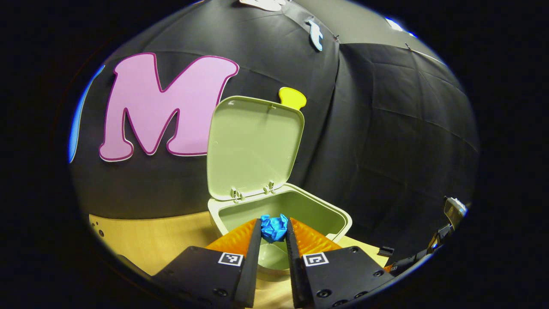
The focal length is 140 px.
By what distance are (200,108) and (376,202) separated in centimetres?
87.9

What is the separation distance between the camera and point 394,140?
50.2 cm

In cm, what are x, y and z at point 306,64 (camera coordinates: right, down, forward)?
(11.6, -43.1, 43.0)

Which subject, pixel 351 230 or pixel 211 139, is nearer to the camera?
pixel 211 139

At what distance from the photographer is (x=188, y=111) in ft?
0.837

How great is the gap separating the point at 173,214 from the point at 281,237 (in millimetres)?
460

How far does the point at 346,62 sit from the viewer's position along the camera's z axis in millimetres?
594

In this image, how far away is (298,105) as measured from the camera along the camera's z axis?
483mm

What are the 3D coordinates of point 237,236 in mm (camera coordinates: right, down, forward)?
(-32, 71, 92)

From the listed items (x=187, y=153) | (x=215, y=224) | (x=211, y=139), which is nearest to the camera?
(x=215, y=224)

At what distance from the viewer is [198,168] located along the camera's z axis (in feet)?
1.118

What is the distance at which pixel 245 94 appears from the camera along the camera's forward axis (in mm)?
334

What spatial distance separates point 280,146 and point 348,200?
25.32 inches

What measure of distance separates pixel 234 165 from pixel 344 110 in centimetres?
71.2

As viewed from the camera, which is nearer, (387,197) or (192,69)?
(192,69)

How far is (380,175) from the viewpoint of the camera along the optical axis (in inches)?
22.22

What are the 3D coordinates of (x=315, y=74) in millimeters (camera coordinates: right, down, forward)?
(169, -421, 492)

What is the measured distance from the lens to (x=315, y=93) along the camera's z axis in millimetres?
543

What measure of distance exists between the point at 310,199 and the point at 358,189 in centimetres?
53.1

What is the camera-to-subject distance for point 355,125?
0.644 meters

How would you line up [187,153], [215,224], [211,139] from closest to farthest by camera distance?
[215,224], [211,139], [187,153]

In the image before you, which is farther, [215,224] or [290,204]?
[290,204]

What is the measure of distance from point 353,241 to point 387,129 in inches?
24.33
